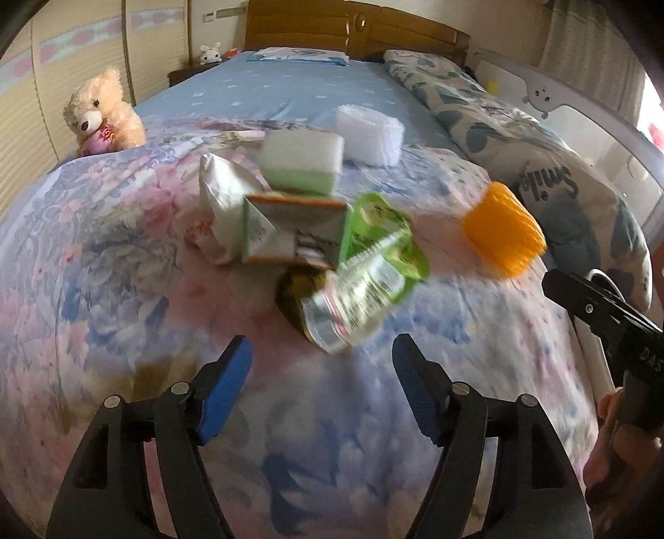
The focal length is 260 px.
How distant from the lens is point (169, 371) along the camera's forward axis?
12.0 centimetres

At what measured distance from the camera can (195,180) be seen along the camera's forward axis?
22.7 cm

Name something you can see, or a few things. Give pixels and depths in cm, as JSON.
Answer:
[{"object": "white paper bag", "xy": [220, 203], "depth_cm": 13.4}, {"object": "green wrapper", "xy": [365, 282], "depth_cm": 15.0}, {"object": "small carton", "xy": [291, 232], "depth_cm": 11.0}, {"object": "white-and-green sponge", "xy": [303, 164], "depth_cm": 13.9}]

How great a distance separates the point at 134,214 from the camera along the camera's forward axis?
0.634 feet

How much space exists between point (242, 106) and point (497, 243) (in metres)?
0.711

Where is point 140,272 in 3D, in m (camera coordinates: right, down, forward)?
(-0.134, 0.000, 0.157)

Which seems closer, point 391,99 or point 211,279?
point 211,279

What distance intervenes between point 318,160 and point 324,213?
5.2 cm

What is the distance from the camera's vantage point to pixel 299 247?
11.2 centimetres

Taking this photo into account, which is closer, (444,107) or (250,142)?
(250,142)

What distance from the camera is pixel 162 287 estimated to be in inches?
5.98

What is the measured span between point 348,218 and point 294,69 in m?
1.350

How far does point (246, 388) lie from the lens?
4.76 inches

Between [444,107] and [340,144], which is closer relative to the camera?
[340,144]

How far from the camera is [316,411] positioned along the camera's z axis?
0.385 ft

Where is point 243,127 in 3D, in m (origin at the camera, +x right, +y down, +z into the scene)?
(-0.149, -0.286, 0.431)

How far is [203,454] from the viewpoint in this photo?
3.75 inches

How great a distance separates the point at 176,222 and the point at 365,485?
8.96 inches
